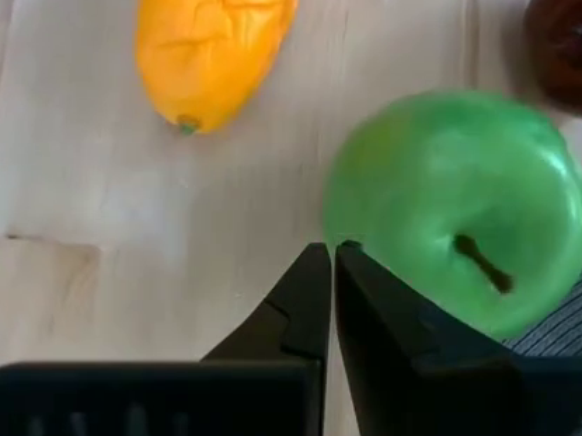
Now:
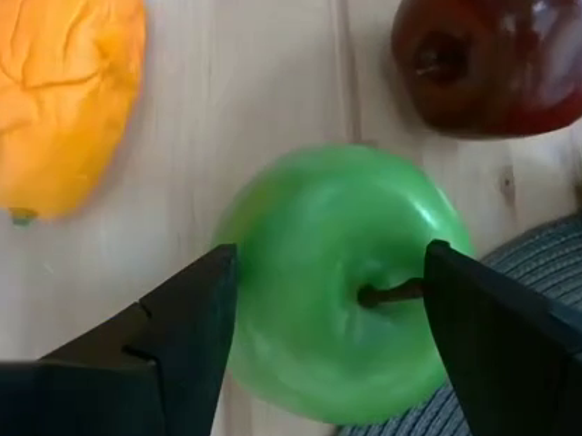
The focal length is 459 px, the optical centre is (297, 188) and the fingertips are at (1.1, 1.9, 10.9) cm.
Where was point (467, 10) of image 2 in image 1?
out of view
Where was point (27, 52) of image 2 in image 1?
out of view
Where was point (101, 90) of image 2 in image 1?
[276, 18]
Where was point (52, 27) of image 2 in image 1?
out of view
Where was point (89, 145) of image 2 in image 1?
[258, 67]
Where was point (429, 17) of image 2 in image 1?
out of view
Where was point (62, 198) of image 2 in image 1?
[220, 114]
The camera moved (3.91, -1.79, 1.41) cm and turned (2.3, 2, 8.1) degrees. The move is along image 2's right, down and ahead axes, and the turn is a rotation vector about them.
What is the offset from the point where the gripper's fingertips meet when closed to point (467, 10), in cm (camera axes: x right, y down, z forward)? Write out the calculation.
Same point in image 1: out of view, so can't triangulate
Depth by eye ≈ 14.2 cm
Right of the camera = (x − centre x) × depth ÷ focal length = (467 − 297) × 14.2 ÷ 459 = 5.3 cm
Down from the camera = (y − centre y) × depth ÷ focal length = (10 − 188) × 14.2 ÷ 459 = -5.5 cm
From the fingertips = (right, down, depth) − fingertips = (5.3, -5.5, 14.2) − (1.1, 1.9, 10.9) = (4.2, -7.4, 3.3) cm
Would the fingertips close on that exact spot? no
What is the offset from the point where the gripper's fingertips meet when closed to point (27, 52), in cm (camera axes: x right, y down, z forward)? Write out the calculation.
Same point in image 1: out of view, so can't triangulate
Depth by eye ≈ 12.1 cm
Right of the camera = (x − centre x) × depth ÷ focal length = (27 − 297) × 12.1 ÷ 459 = -7.1 cm
Down from the camera = (y − centre y) × depth ÷ focal length = (52 − 188) × 12.1 ÷ 459 = -3.6 cm
From the fingertips = (right, down, depth) − fingertips = (-7.1, -3.6, 12.1) − (1.1, 1.9, 10.9) = (-8.2, -5.5, 1.2) cm
Would the fingertips close on that exact spot? no
